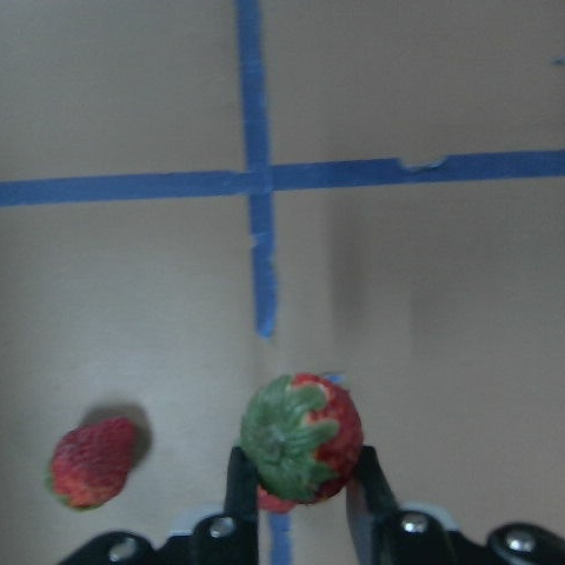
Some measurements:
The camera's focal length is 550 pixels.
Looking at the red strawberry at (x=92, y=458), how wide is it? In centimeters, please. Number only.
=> 3.1
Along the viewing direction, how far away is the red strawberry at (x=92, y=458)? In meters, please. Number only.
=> 0.212
